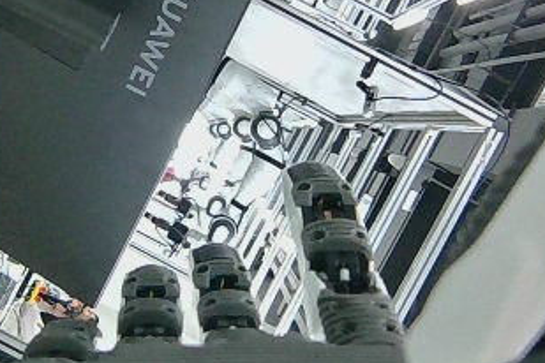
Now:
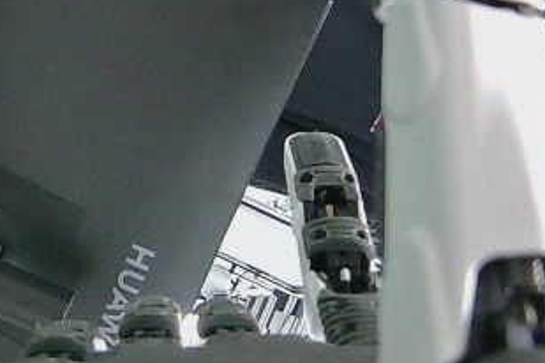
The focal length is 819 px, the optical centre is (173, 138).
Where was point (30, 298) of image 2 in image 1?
[79, 12]
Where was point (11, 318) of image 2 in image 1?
[61, 29]
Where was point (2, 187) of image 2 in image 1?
out of view
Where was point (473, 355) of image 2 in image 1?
on the gripper
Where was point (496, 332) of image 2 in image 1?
on the gripper
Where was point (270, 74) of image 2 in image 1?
out of view
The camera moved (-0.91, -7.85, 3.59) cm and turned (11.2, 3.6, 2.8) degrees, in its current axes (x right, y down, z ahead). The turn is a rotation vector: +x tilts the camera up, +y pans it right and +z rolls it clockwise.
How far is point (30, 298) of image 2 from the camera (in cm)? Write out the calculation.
In image 1: (79, 12)
Lens distortion: small
Corrected for the turn = (79, 12) rotated by (-11.2, -3.6, -2.8) degrees = (25, 179)
Parallax in y = 179 - 298 = -119 px
Pixels from centre = 179 - 138 = 41 px
Depth = (focal length * move down - pixels from centre * move ahead) / parallax = (819 * (-7.85) - 41 * 3.59) / (-119) = (-6429.15 - 147.19) / (-119) = -6576.34 / (-119) = 55.3 cm
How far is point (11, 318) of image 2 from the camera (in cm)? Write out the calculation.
In image 1: (61, 29)
Lens distortion: small
Corrected for the turn = (61, 29) rotated by (-11.2, -3.6, -2.8) degrees = (7, 196)
Parallax in y = 196 - 318 = -122 px
Pixels from centre = 196 - 138 = 58 px
Depth = (focal length * move down - pixels from centre * move ahead) / parallax = (819 * (-7.85) - 58 * 3.59) / (-122) = (-6429.15 - 208.22) / (-122) = -6637.37 / (-122) = 54.4 cm
